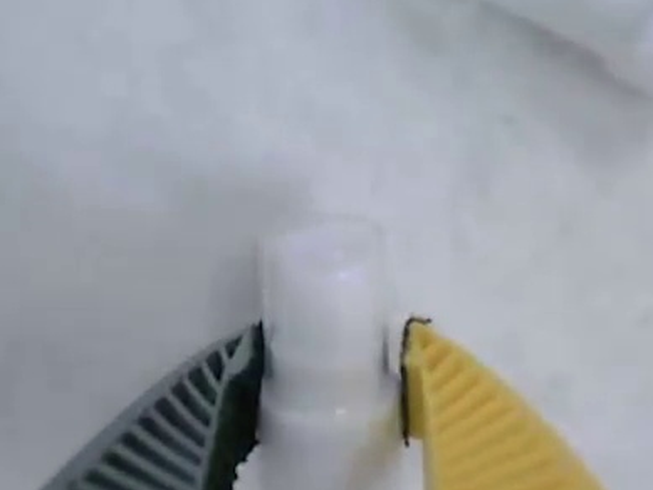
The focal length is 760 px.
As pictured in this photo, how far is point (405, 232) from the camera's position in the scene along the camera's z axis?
134 millimetres

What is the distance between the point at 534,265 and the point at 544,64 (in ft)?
0.11

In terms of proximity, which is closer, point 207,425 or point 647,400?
point 207,425

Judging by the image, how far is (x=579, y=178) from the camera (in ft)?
0.42

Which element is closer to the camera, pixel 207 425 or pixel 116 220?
pixel 207 425

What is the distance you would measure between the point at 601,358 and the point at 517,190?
3.5cm

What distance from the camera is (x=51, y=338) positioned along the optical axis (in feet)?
0.48

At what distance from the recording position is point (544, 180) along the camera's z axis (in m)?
0.13

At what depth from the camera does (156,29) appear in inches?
5.11

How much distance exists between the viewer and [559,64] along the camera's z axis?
0.12 metres

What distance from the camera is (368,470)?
119 millimetres

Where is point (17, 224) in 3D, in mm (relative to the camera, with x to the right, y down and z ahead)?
(-57, -4, 142)

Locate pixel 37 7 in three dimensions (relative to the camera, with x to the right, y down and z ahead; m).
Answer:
(-0.049, -0.041, 0.131)

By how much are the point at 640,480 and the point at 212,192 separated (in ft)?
0.32

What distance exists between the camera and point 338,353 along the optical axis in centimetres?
11.4

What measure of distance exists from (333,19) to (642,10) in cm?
4.9

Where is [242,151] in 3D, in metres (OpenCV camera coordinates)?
(-0.015, -0.016, 0.134)

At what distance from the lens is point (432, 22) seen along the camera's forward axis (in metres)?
0.12

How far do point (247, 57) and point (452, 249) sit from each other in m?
0.05

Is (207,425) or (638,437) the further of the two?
(638,437)

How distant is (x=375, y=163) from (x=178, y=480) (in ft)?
0.21
